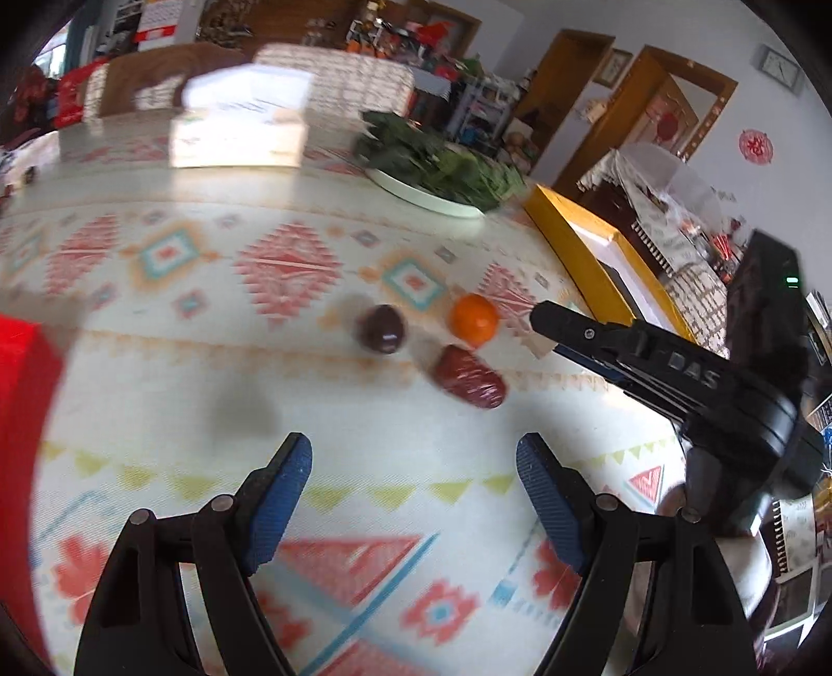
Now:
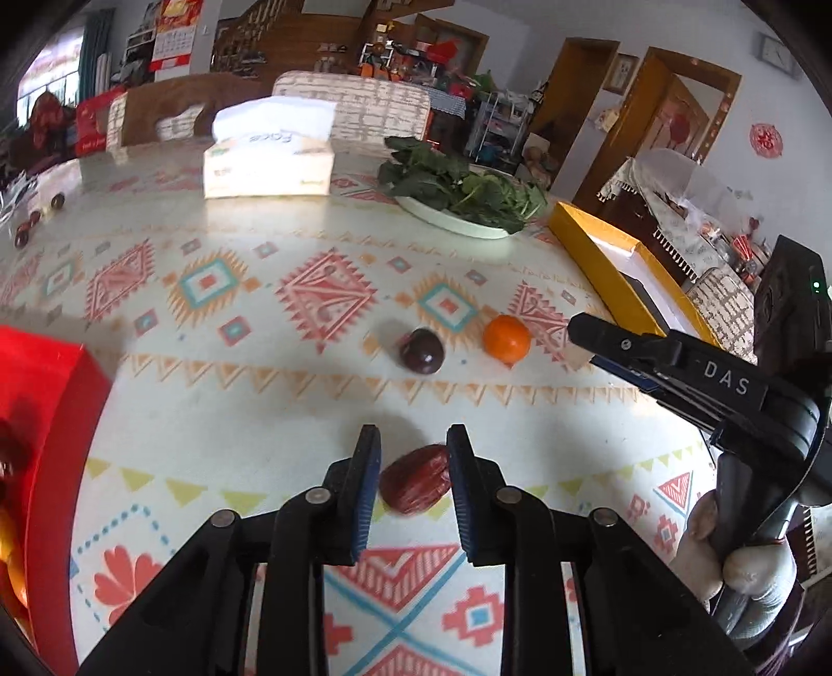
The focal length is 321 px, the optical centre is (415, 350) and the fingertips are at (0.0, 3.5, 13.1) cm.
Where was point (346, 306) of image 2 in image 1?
[308, 280]
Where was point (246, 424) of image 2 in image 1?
[196, 403]
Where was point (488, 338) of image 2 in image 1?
[454, 318]
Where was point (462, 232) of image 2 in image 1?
[434, 209]
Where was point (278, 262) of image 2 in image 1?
[242, 233]
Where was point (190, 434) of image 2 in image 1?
[141, 415]
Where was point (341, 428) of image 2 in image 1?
[292, 409]
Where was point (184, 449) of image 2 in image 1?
[135, 431]
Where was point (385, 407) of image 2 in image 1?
[340, 388]
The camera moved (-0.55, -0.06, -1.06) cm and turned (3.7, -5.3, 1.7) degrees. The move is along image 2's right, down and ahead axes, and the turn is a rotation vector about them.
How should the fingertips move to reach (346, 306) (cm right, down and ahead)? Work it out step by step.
In image 1: (308, 280)
Lens distortion: small
Corrected for the turn = (308, 280) rotated by (-3.7, 5.3, -1.7) degrees = (339, 306)
Parallax in x = 339 - 346 = -7 px, too small to triangulate
Depth by eye ≈ 21.6 cm
Right of the camera = (x - centre x) * depth / focal length = (346 - 415) * 21.6 / 321 = -4.6 cm
Down from the camera = (y - centre y) * depth / focal length = (306 - 350) * 21.6 / 321 = -3.0 cm
Offset = (right, down, depth) - fingertips = (-4.6, -3.0, 21.6) - (0.0, 3.5, 13.1) = (-4.6, -6.5, 8.5) cm
Between the fingers? no
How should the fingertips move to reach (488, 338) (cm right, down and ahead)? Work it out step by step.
In image 1: (454, 318)
Lens distortion: small
Corrected for the turn = (454, 318) rotated by (-3.7, 5.3, -1.7) degrees = (484, 337)
Parallax in x = 484 - 488 = -4 px, too small to triangulate
Depth by eye ≈ 21.3 cm
Right of the camera = (x - centre x) * depth / focal length = (488 - 415) * 21.3 / 321 = 4.8 cm
Down from the camera = (y - centre y) * depth / focal length = (338 - 350) * 21.3 / 321 = -0.8 cm
Offset = (right, down, depth) - fingertips = (4.8, -0.8, 21.3) - (0.0, 3.5, 13.1) = (4.8, -4.3, 8.2) cm
Between the fingers? no
